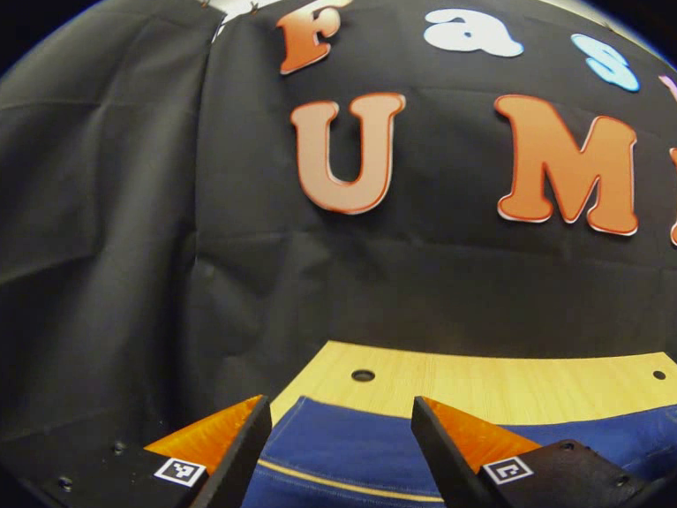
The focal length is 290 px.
How far away does the light wooden table at column 509, row 388 sit from the point where this was shot in inches? Answer: 20.2 in
How far from the camera would you say pixel column 216, row 266 is in inches? Answer: 30.1 in
For this image, is the camera closer to pixel column 418, row 118 or not, when compared with pixel column 455, row 339? Return a boolean. Answer: true
Report the depth value at pixel column 125, row 316. I need it in inches. Answer: 20.9 in
Pixel column 248, row 84: less than 55 in from camera? Return a boolean. Answer: true
Between the light wooden table at column 509, row 388 and pixel column 404, row 223, what's the distance in inches? Answer: 20.5 in
